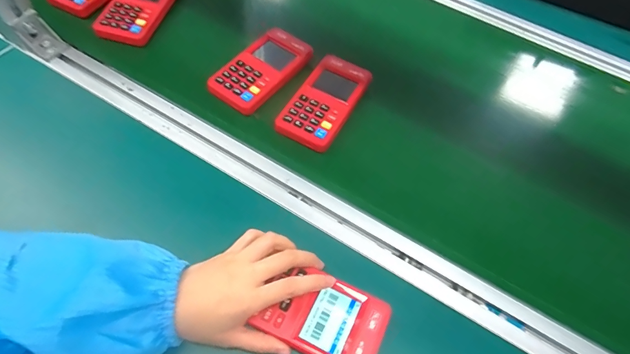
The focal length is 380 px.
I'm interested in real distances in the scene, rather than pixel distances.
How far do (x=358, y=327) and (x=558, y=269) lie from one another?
1.358ft

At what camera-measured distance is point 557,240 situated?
0.593 m

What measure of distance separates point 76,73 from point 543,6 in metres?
0.715

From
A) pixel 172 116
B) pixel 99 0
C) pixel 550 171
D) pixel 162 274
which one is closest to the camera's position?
pixel 162 274

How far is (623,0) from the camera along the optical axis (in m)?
0.573

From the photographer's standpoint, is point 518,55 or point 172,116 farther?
point 518,55

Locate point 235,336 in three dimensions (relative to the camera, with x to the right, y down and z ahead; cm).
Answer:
(-6.6, 13.3, 32.0)

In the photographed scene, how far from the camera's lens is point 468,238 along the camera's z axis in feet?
2.171

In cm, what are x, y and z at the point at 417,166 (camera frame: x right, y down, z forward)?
(18.7, -1.8, 70.0)

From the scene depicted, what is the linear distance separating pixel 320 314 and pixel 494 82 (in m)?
0.489

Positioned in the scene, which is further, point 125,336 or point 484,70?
point 484,70

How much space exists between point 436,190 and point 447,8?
0.303 m

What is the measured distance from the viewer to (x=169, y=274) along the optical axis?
0.321 meters

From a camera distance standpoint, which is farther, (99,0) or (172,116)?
(99,0)

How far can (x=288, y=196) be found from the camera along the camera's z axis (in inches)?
17.16

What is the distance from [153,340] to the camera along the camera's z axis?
0.296 meters

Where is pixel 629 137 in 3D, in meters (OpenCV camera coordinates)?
(0.451, -0.057, 0.552)

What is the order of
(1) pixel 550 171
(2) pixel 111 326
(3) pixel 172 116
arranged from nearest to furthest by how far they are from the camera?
(2) pixel 111 326 < (3) pixel 172 116 < (1) pixel 550 171

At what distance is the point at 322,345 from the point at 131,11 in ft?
1.605

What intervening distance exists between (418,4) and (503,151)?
0.280 metres

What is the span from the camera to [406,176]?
70.6cm

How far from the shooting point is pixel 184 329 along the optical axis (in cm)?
30.8

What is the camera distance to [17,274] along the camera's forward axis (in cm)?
28.3
